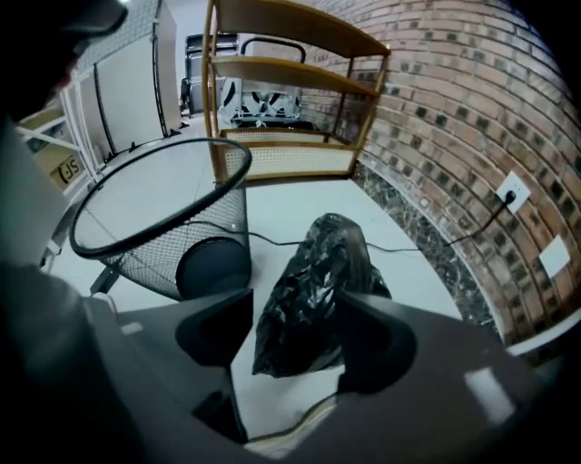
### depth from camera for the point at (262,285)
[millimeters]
308 millimeters

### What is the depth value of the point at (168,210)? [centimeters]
41.3 centimeters

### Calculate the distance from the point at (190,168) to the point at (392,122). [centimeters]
104.7 centimeters

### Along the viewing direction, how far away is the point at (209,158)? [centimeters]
74.3 centimeters

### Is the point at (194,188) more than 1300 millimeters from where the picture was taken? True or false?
false

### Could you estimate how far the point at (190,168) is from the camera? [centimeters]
64.2 centimeters

